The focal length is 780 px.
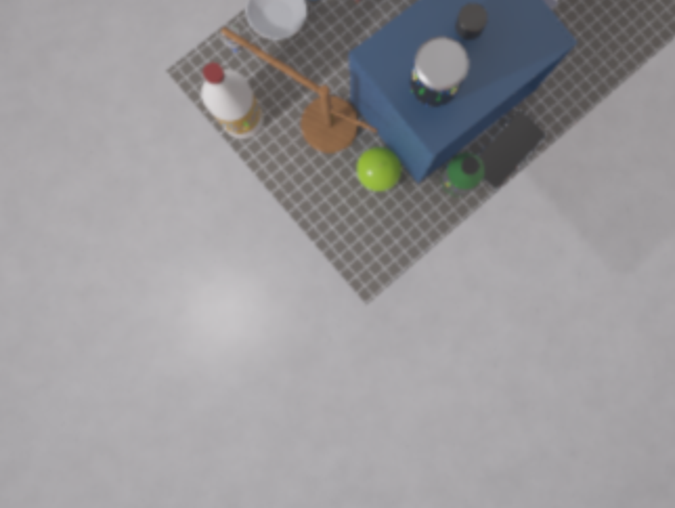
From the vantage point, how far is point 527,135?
1.438m

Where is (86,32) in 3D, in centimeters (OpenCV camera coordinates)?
(-71.5, -64.2, 231.8)

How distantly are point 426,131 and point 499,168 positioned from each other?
0.327 meters

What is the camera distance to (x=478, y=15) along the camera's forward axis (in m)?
1.123

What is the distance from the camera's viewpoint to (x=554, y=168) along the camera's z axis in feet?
7.419

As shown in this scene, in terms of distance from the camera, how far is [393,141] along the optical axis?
4.493 ft

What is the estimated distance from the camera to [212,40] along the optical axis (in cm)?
147.1

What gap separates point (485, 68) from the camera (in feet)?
3.809

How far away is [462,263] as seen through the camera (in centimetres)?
225.5

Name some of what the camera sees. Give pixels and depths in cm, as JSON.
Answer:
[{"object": "can", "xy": [439, 72], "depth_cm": 105.2}, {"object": "phone", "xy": [510, 150], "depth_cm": 143.7}, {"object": "bottle", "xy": [231, 101], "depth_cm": 124.7}]

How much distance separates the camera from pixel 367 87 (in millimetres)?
1226

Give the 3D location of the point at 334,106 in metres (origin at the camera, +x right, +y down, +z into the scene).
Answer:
(-0.003, -0.275, 1.444)
